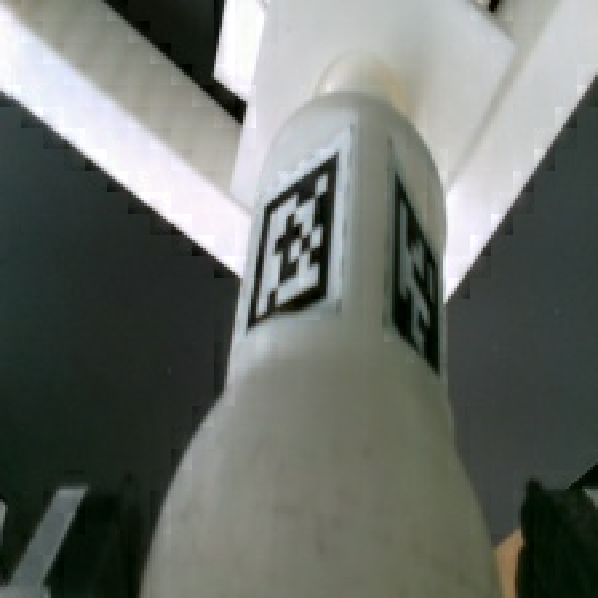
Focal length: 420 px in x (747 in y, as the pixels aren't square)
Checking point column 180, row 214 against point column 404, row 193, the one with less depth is point column 404, row 193.
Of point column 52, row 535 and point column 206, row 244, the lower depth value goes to point column 52, row 535.
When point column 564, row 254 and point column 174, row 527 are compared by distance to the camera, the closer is point column 174, row 527.
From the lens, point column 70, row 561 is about 0.07 metres away.
